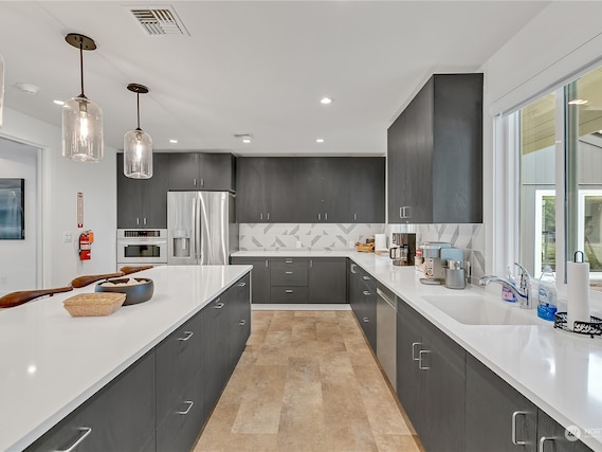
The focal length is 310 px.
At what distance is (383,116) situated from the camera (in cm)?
334

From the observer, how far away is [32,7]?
5.53ft

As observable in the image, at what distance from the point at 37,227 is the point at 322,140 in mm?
3770

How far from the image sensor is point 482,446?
113 cm

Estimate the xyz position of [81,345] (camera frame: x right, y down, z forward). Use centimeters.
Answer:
(-82, 45, 116)

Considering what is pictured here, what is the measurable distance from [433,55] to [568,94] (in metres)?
0.84

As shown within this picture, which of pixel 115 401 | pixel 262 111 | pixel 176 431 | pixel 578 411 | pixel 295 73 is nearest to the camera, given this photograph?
pixel 578 411

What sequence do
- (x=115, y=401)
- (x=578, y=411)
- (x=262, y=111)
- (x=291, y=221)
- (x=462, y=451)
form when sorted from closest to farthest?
(x=578, y=411) → (x=115, y=401) → (x=462, y=451) → (x=262, y=111) → (x=291, y=221)

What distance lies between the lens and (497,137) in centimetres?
214

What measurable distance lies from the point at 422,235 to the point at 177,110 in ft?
9.89

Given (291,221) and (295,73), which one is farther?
(291,221)

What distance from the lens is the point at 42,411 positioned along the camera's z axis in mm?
747

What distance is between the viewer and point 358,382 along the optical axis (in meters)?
2.66

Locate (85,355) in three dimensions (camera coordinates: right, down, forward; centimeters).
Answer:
(-75, 45, 108)

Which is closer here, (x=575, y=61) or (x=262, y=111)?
(x=575, y=61)

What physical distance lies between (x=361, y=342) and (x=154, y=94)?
3.35 metres

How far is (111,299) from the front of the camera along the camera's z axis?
5.21 ft

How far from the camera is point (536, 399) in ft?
2.80

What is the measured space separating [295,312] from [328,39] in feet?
12.7

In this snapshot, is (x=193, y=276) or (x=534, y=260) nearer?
(x=534, y=260)

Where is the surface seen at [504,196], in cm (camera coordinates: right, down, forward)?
(142, -21, 213)

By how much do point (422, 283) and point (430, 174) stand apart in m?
0.87

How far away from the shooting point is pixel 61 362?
1.01 m
